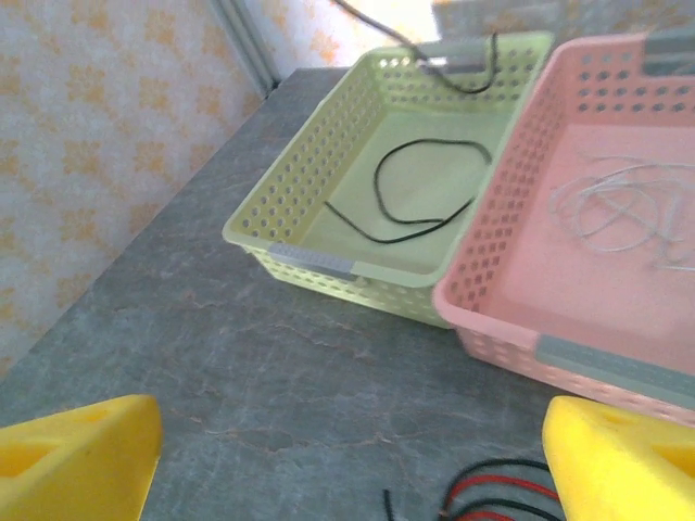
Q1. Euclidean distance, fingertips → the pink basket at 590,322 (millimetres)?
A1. 260 millimetres

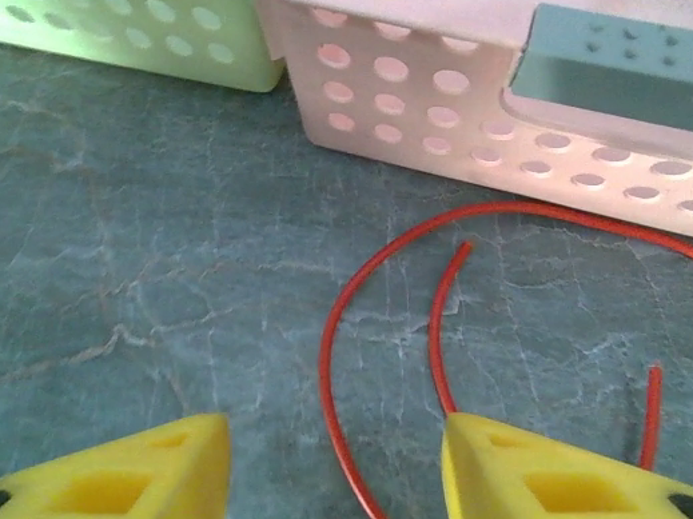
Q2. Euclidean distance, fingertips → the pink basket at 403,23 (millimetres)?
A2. 77 millimetres

